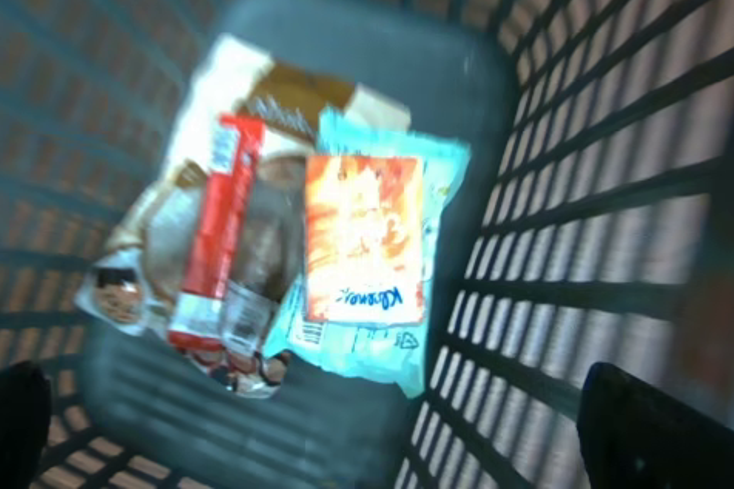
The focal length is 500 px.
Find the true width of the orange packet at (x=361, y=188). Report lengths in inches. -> 2.0 in
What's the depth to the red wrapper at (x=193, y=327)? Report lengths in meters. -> 0.318 m
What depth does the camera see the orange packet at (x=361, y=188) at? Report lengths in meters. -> 0.225 m
